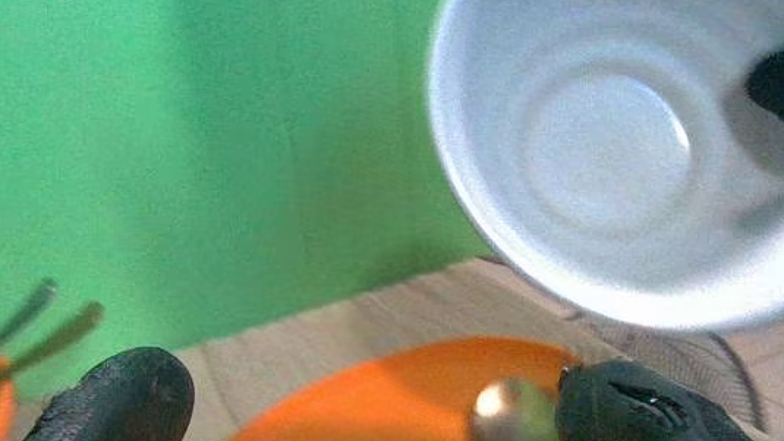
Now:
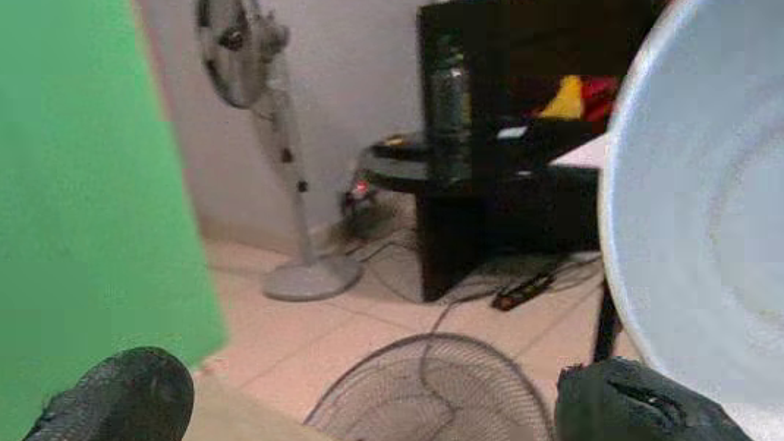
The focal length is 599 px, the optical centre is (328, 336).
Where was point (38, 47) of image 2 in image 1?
out of view
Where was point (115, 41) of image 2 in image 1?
out of view
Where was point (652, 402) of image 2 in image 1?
on the gripper
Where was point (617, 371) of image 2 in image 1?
on the gripper
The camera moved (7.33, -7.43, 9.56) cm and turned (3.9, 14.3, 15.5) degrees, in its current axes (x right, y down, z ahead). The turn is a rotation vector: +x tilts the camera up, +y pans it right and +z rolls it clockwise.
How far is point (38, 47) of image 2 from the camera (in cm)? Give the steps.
Match in image 1: out of view, so can't triangulate
Depth by eye ~ 26.9 cm
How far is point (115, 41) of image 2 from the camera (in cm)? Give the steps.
Match in image 1: out of view, so can't triangulate
Depth by eye ~ 29.0 cm
